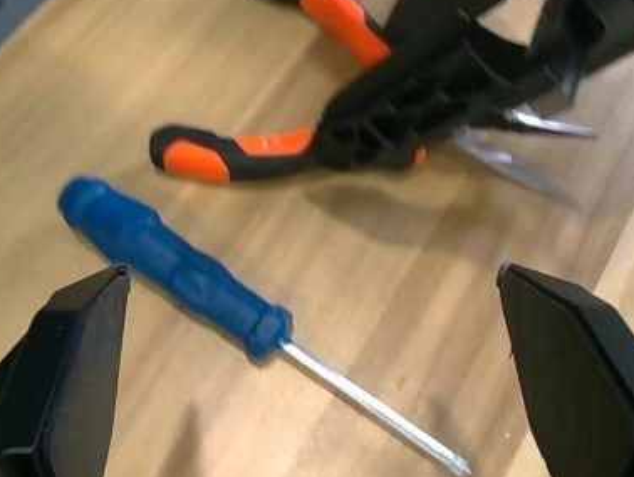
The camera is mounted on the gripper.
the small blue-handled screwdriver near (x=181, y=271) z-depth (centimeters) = 22.6
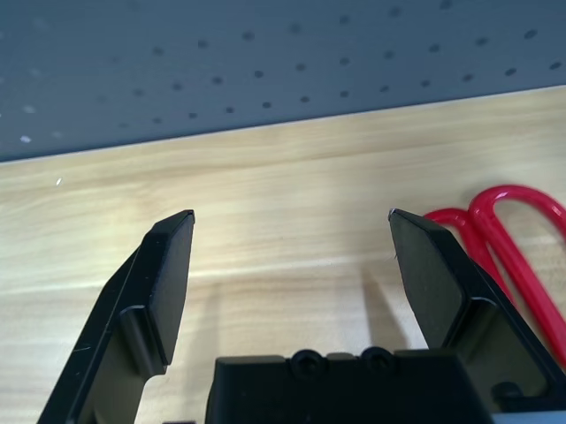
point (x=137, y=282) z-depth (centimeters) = 8.5
